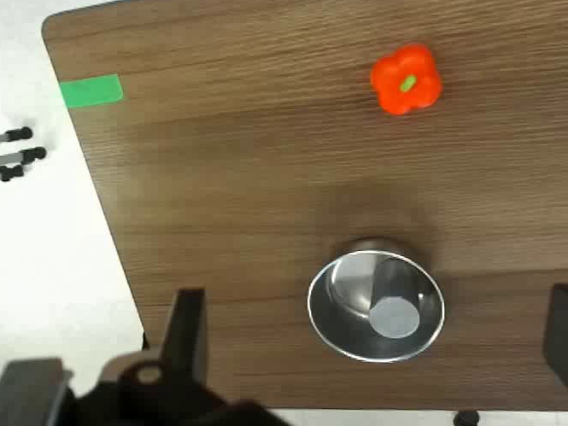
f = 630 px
1. Do you have the seemingly upright grey cylinder in sight?
yes
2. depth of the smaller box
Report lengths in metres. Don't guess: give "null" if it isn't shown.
null
3. Which is nearer to the camera, would you say: pixel <402, 275> or pixel <556, 52>?
pixel <556, 52>
4. Depth-wise, which is further back, pixel <291, 236> or pixel <86, 288>?
pixel <86, 288>
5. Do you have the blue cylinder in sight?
no
